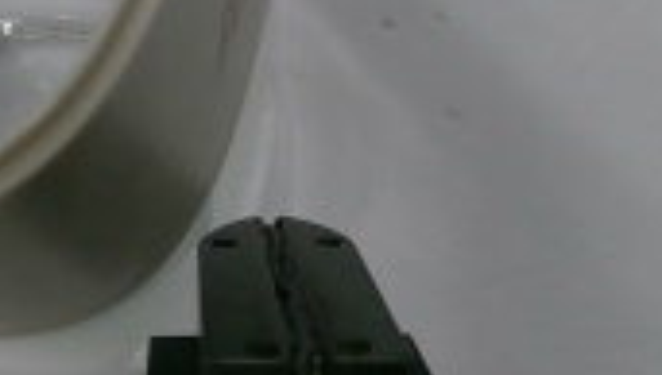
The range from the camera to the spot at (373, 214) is 15.9 cm.
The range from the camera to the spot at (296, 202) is 15.9 cm.
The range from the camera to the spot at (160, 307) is 15.0 cm.
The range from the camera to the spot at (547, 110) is 16.7 cm.
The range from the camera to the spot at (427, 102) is 16.6 cm.
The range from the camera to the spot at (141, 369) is 14.4 cm.
